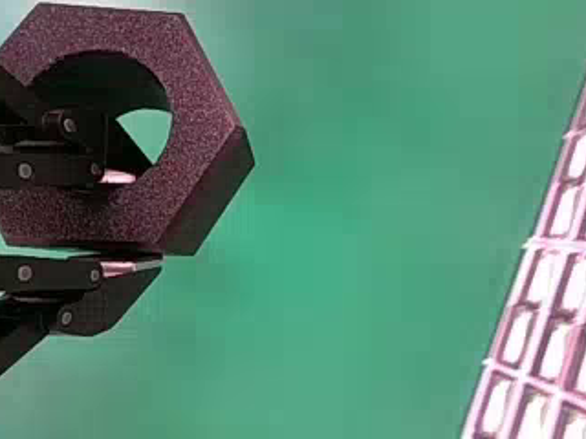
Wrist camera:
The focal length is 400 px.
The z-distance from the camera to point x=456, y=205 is 45 centimetres.
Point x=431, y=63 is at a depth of 43 centimetres.
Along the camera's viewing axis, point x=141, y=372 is 34 centimetres out.
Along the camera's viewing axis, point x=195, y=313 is 35 centimetres out.
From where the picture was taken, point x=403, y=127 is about 42 centimetres away.
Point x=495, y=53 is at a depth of 47 centimetres.
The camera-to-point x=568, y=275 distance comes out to 44 centimetres.
